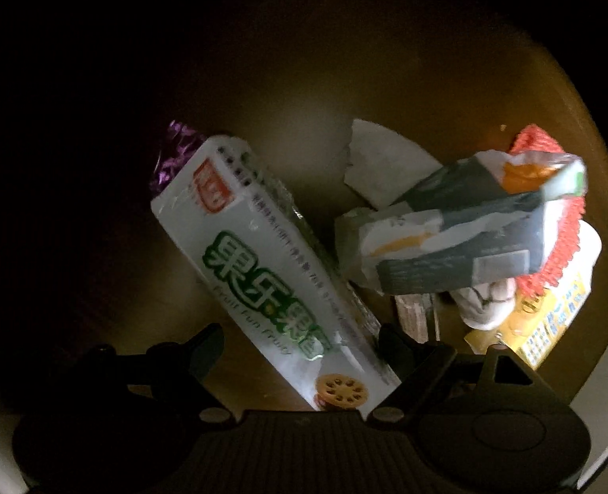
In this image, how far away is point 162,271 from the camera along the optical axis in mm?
148

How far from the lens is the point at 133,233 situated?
14.3 cm

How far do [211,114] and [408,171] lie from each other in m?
0.10

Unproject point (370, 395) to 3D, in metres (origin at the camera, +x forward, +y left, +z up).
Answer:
(0.120, -0.030, -0.067)

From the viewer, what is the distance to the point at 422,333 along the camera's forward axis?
167mm

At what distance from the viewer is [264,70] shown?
5.29 inches

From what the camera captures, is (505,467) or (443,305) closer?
(505,467)

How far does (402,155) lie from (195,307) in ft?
0.46

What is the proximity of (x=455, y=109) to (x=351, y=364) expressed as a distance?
0.15 meters

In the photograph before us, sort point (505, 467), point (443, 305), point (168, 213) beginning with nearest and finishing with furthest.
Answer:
1. point (505, 467)
2. point (168, 213)
3. point (443, 305)

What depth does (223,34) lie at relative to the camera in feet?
0.41

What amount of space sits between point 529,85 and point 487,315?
171 mm

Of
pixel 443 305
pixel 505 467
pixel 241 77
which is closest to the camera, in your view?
pixel 505 467

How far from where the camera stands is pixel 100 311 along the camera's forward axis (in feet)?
0.49

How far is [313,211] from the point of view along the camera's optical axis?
0.15m

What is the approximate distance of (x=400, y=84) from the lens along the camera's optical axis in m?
0.14

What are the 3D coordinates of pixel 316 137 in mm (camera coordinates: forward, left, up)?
(145, -6, 56)

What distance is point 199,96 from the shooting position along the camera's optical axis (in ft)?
0.44

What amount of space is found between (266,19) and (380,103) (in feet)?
0.26

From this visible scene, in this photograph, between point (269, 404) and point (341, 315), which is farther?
point (269, 404)

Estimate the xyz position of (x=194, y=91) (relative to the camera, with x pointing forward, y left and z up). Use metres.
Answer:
(0.133, 0.057, 0.082)

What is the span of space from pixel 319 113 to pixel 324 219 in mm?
56
